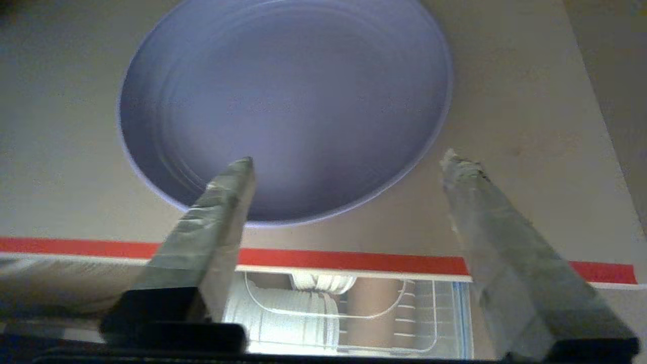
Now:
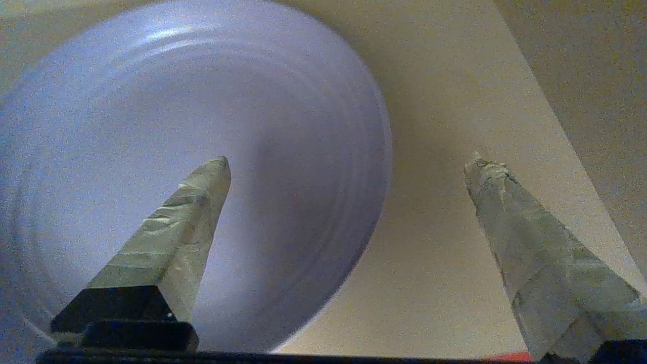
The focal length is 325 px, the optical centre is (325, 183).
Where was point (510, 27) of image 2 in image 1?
[567, 11]
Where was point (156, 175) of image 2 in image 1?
[257, 98]
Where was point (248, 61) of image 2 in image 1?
[336, 19]
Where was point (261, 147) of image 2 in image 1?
[340, 86]
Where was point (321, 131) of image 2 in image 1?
[391, 79]
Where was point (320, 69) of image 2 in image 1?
[396, 30]
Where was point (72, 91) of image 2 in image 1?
[200, 27]
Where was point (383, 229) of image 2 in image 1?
[430, 157]
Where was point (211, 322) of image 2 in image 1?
[292, 202]
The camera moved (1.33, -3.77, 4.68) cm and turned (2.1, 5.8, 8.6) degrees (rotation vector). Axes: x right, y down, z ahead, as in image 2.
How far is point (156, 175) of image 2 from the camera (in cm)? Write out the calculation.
Same point in image 1: (257, 98)
Lens distortion: small
Corrected for the turn = (257, 98) rotated by (-2.1, -5.8, -8.6) degrees = (211, 122)
Parallax in x = 211 - 156 = 55 px
Pixels from centre = 211 - 325 = -114 px
Depth = (focal length · move right - pixels from centre · move ahead) / parallax = (325 · 1.33 - (-114) · 4.68) / 55 = (432.25 - (-533.52)) / 55 = 965.77 / 55 = 17.6 cm
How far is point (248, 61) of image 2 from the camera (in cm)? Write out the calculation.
Same point in image 1: (336, 19)
Lens distortion: small
Corrected for the turn = (336, 19) rotated by (-2.1, -5.8, -8.6) degrees = (280, 35)
Parallax in x = 280 - 248 = 32 px
Pixels from centre = 280 - 325 = -45 px
Depth = (focal length · move right - pixels from centre · move ahead) / parallax = (325 · 1.33 - (-45) · 4.68) / 32 = (432.25 - (-210.6)) / 32 = 642.85 / 32 = 20.1 cm
